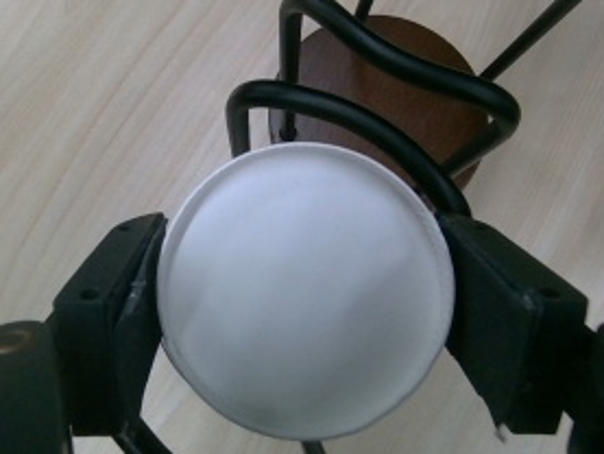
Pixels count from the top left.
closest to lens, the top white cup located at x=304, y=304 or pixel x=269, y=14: The top white cup located at x=304, y=304.
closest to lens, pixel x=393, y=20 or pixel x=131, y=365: Pixel x=131, y=365.
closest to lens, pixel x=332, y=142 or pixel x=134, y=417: Pixel x=134, y=417.
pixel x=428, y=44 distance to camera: 0.243 meters.
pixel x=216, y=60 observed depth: 0.243 meters.
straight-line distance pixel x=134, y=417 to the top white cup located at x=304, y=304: 0.033 meters.
